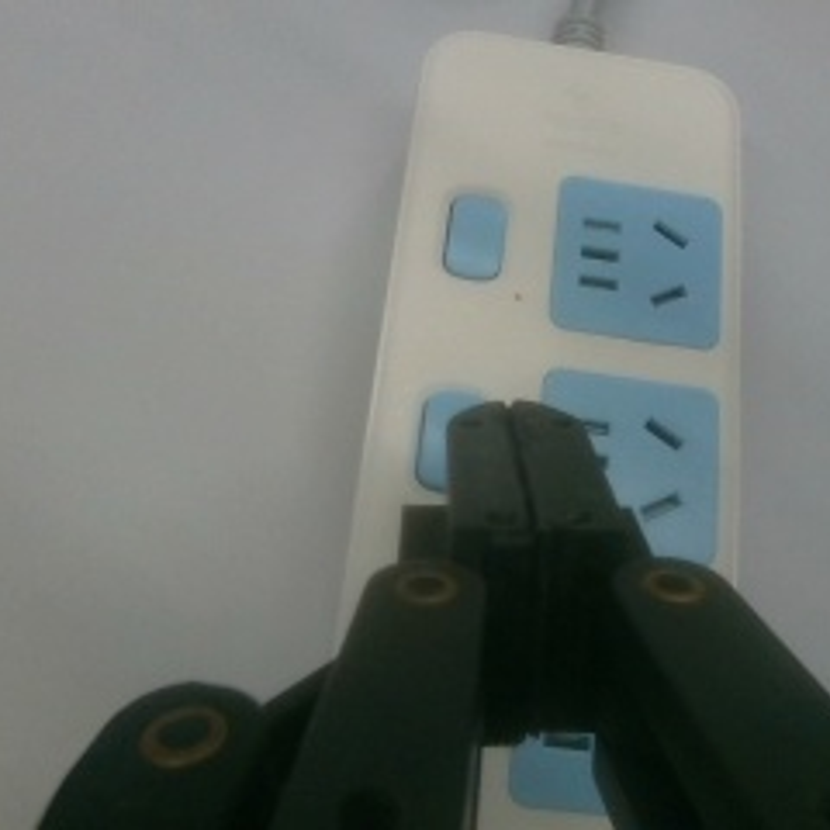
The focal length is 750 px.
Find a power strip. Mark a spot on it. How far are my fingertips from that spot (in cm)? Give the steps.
Where the fingertips would meet: pixel (500, 472), depth ≈ 11.2 cm
Power strip: pixel (561, 288), depth ≈ 14.8 cm
Forward = object depth - fingertip depth = 14.8 - 11.2 = 3.6 cm
Right of the fingertips ≈ 1.5 cm
Down from the fingertips ≈ -3.3 cm
Distance = √(forward² + right² + down²) = √(3.6² + 1.5² + (-3.3)²) = 5.1 cm
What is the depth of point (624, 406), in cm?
14.2
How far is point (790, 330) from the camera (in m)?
0.19
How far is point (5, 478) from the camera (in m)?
0.16
